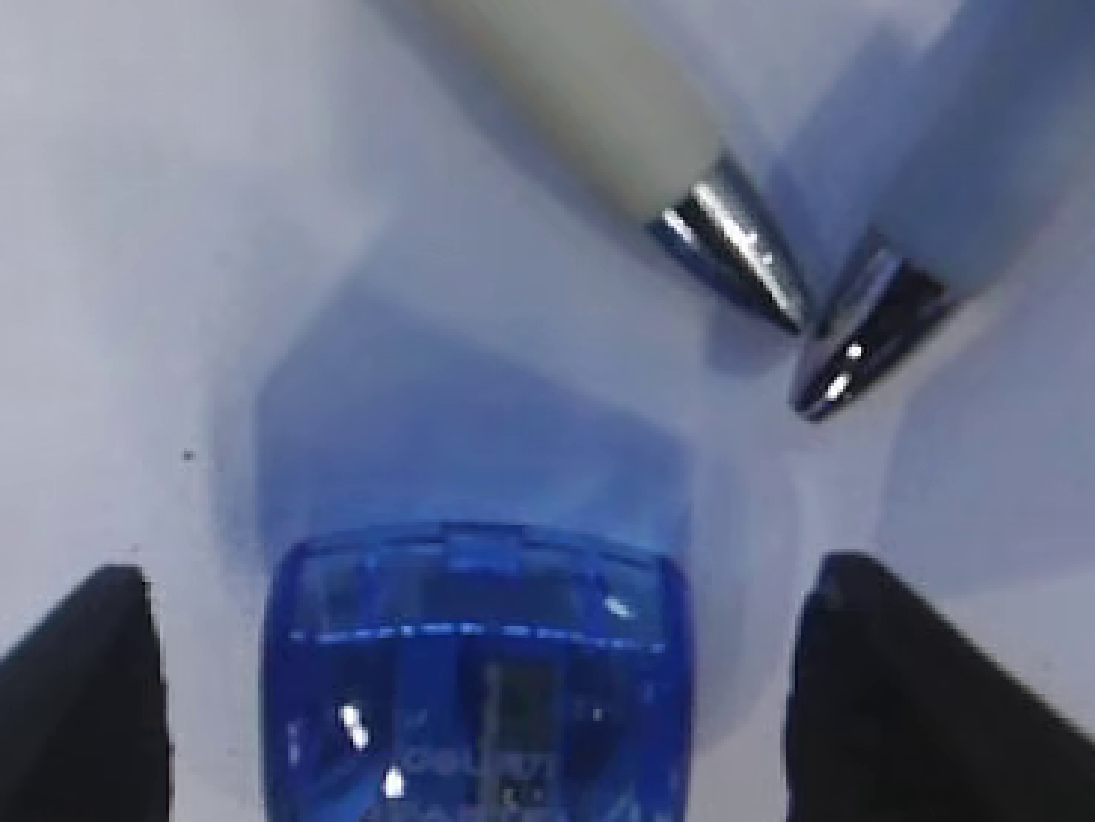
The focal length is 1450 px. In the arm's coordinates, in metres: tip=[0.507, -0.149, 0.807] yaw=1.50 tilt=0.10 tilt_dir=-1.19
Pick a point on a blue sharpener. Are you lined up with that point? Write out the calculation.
Blue sharpener: pixel (470, 755)
Spot straight below the gripper: (466, 601)
Error right in the image ≈ 0.001 m
Error up in the image ≈ -0.011 m
Image right, in the arm's axes = (cos(yaw), sin(yaw)) = (cos(1.50), sin(1.50)) = (0.071, 0.997)
Image up, in the arm's axes = (-sin(yaw), cos(yaw)) = (-0.997, 0.071)
Move = error right × image right + error up × image up = 0.001 × (0.071, 0.997) + (-0.011) × (-0.997, 0.071) = (0.011, 0.000) m
New position = tip + move = (0.507, -0.149) + (0.011, 0.000) = (0.518, -0.149) m
Length of the move = √(0.011² + 0.000²) = 0.011 m
Lined up (within 0.02 m)? 0.011 < 0.02, so yes
